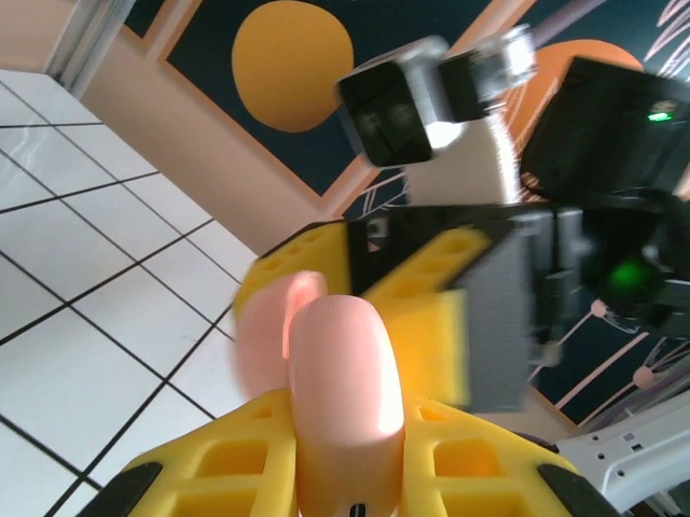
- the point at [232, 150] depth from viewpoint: 0.657 m
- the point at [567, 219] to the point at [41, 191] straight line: 0.461 m
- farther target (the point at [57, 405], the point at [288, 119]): the point at [288, 119]
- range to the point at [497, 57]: 0.152 m
